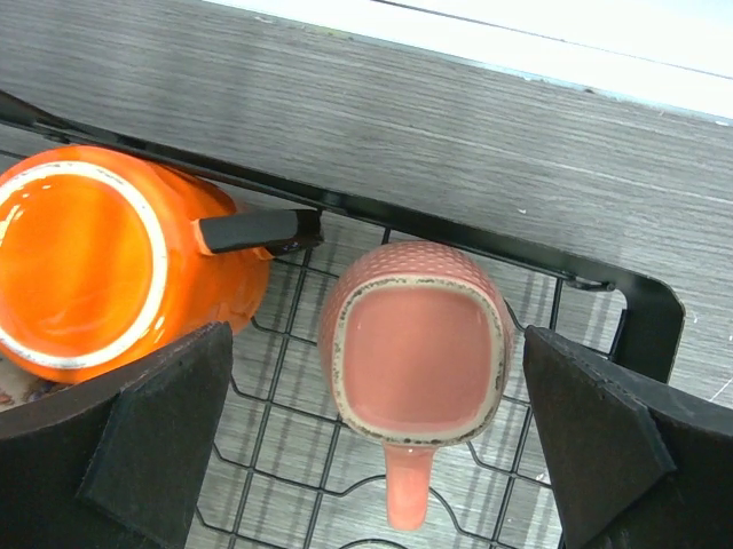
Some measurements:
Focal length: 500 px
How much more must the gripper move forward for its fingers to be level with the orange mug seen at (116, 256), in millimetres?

29 mm ahead.

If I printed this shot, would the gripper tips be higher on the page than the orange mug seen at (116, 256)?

No.

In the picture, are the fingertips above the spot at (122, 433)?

Yes.

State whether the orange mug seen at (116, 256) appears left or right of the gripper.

Left for the orange mug seen at (116, 256).

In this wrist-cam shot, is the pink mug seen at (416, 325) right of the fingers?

yes

